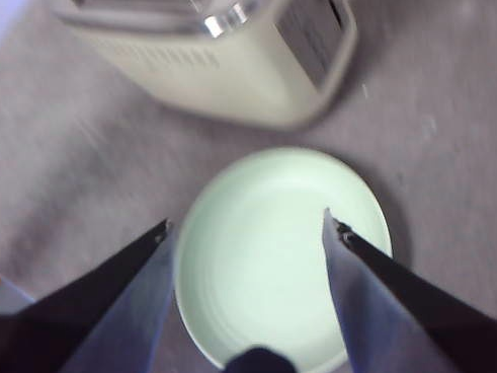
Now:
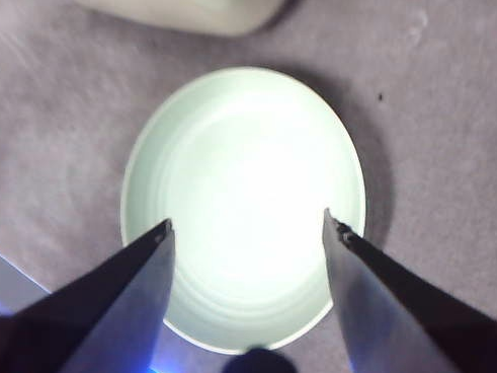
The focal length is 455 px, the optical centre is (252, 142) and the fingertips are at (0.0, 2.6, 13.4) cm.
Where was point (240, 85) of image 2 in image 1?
[286, 161]
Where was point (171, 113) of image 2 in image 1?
[224, 183]
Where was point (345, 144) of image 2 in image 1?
[373, 207]
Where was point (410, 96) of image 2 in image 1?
[423, 177]
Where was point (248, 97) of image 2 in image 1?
[293, 171]
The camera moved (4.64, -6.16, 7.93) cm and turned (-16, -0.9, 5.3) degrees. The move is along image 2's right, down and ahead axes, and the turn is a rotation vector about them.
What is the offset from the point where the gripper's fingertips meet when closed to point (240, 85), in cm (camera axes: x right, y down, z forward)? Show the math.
In image 1: (286, 161)
Lens distortion: small
With the camera's turn undone = (286, 161) rotated by (16, 0.9, -5.3) degrees = (290, 28)
Shift in y = 28 - 85 = -57 px
Pixels from centre = 28 - 142 = -114 px
Depth = (focal length * move down - pixels from centre * move ahead) / shift = (455 * (-6.16) - (-114) * 7.93) / (-57) = (-2802.8 - (-904.02)) / (-57) = -1898.78 / (-57) = 33.3 cm
Right of the camera = (x - centre x) * depth / focal length = (240 - 252) * 33.3 / 455 = -0.9 cm
Down from the camera = (y - centre y) * depth / focal length = (85 - 142) * 33.3 / 455 = -4.2 cm
Offset = (right, down, depth) - fingertips = (-0.9, -4.2, 33.3) - (0.0, 2.6, 13.4) = (-0.9, -6.8, 19.9) cm
Is that point where the fingertips would close? no
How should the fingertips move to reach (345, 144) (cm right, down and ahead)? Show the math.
In image 1: (373, 207)
Lens distortion: small
With the camera's turn undone = (373, 207) rotated by (16, 0.9, -5.3) degrees = (381, 67)
Shift in y = 67 - 144 = -77 px
Pixels from centre = 67 - 142 = -75 px
Depth = (focal length * move down - pixels from centre * move ahead) / shift = (455 * (-6.16) - (-75) * 7.93) / (-77) = (-2802.8 - (-594.75)) / (-77) = -2208.05 / (-77) = 28.7 cm
Right of the camera = (x - centre x) * depth / focal length = (345 - 252) * 28.7 / 455 = 5.9 cm
Down from the camera = (y - centre y) * depth / focal length = (144 - 142) * 28.7 / 455 = 0.1 cm
Offset = (right, down, depth) - fingertips = (5.9, 0.1, 28.7) - (0.0, 2.6, 13.4) = (5.9, -2.5, 15.3) cm
Is that point where the fingertips would close? no
